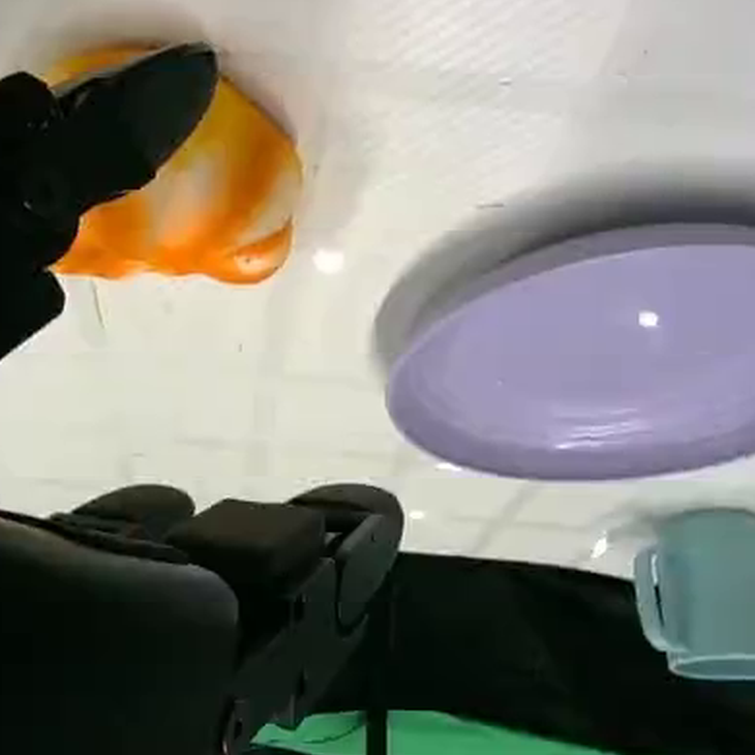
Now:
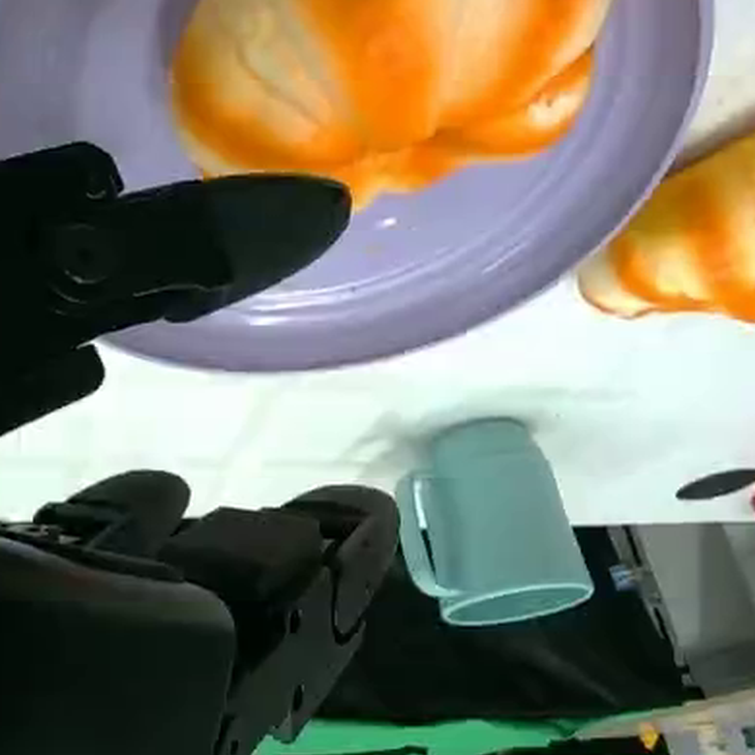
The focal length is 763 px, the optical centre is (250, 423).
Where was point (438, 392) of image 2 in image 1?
[679, 487]
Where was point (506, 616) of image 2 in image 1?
[728, 675]
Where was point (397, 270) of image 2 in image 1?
[656, 417]
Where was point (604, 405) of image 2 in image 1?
out of view
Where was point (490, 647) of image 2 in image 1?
[710, 694]
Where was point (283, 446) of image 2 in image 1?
[541, 514]
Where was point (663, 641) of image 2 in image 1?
out of view
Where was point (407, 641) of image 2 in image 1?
[624, 676]
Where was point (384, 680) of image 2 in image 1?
[598, 709]
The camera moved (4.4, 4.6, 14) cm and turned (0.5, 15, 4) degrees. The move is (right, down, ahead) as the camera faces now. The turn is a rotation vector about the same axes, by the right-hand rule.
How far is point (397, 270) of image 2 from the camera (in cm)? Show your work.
Match in image 1: (656, 417)
Lens distortion: small
Corrected for the turn = (656, 417) rotated by (-0.5, -15, -4) degrees = (425, 405)
Shift in y = 405 - 270 = 135 px
Pixels from centre = 405 - 423 = -18 px
Depth = (focal length * move down - pixels from centre * move ahead) / shift = (763 * 4.6 - (-18) * 14) / 135 = (3509.8 - (-252)) / 135 = 3761.8 / 135 = 27.9 cm
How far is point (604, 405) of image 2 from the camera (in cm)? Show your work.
Match in image 1: out of view, so can't triangulate
Depth by eye ~ 40.5 cm
